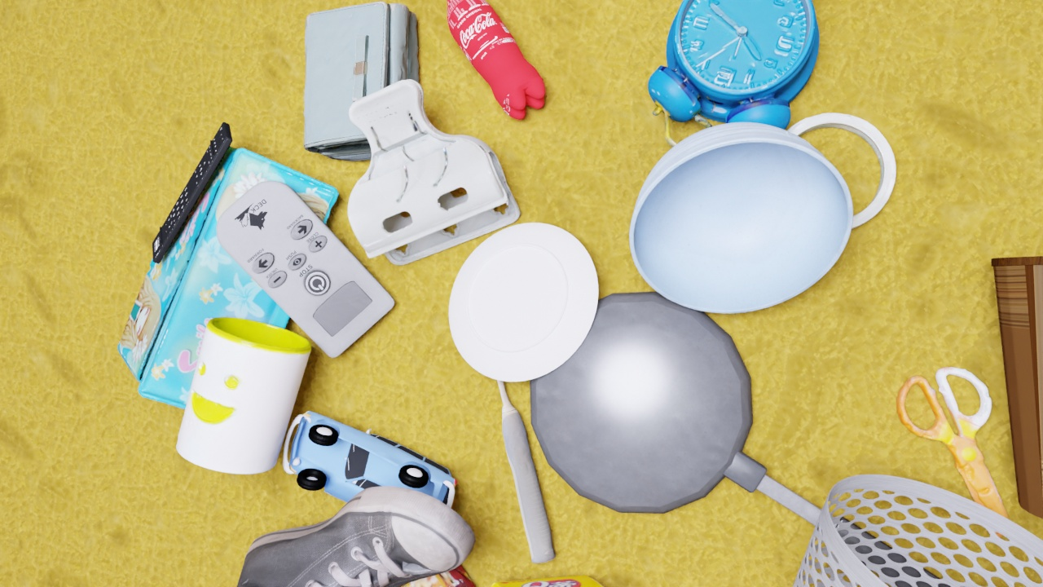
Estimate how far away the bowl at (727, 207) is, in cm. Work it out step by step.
Opposite edges: (631, 218), (852, 218)
Physical size across the view ≈ 16.2 cm
Size in pixels = 852 - 631 = 221 px
Focal length ≈ 750 px
Depth = focal length · physical size / size in pixels = 750 · 16.2 / 221 = 55.0 cm
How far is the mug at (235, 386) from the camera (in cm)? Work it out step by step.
Opposite edges: (262, 323), (220, 472)
Physical size across the view ≈ 12.6 cm
Size in pixels = √((262 - 220)² + (472 - 323)²) = 155 px
Depth = focal length · physical size / size in pixels = 750 · 12.6 / 155 = 61.0 cm
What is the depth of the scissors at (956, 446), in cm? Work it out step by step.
Opposite edges: (897, 395), (1006, 513)
Physical size across the view ≈ 11.7 cm
Size in pixels = √((1006 - 897)² + (513 - 395)²) = 161 px
Depth = focal length · physical size / size in pixels = 750 · 11.7 / 161 = 54.5 cm
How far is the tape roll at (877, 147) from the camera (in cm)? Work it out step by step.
Opposite edges: (813, 115), (877, 214)
Physical size across the view ≈ 9.1 cm
Size in pixels = √((877 - 813)² + (214 - 115)²) = 118 px
Depth = focal length · physical size / size in pixels = 750 · 9.1 / 118 = 57.8 cm
